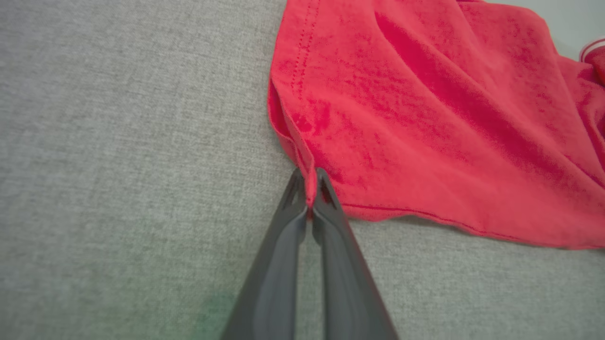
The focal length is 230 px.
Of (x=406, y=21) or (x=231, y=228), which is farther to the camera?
(x=406, y=21)

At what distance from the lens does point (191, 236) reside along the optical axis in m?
0.084

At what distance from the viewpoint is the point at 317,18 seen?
13.4 centimetres

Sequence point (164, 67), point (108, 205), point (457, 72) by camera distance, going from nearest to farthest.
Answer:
1. point (108, 205)
2. point (164, 67)
3. point (457, 72)

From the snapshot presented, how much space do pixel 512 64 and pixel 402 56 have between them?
108 millimetres

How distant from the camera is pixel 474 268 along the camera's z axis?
4.28 inches

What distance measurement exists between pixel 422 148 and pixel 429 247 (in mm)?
52

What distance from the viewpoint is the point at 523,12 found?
0.609ft

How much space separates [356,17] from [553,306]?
0.640 ft

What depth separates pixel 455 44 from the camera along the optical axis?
15.9 cm

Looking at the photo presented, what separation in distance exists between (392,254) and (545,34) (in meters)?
0.227

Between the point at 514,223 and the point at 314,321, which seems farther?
the point at 514,223

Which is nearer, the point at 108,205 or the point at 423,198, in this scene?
the point at 108,205

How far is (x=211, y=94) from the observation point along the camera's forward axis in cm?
10.5

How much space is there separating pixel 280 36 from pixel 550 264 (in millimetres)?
200

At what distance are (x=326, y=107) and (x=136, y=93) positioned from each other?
0.085 m

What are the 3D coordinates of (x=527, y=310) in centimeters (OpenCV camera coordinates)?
(11.4, 7.6, 10.9)

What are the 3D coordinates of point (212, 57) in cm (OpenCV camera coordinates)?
(-4.4, -5.2, 11.3)

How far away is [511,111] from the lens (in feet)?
0.470

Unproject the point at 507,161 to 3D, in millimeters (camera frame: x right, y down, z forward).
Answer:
(126, 0, 137)

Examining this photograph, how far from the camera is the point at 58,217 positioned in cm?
7.5

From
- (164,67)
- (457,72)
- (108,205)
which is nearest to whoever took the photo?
(108,205)

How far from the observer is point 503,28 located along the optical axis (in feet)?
0.609
